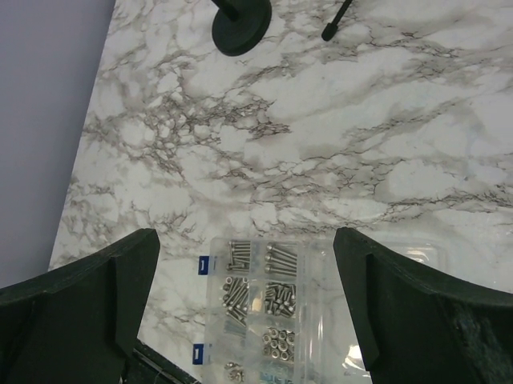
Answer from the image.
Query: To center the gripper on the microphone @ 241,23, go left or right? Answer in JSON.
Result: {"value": "left"}
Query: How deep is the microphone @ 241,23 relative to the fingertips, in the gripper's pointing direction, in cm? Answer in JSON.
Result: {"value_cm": 44.0}
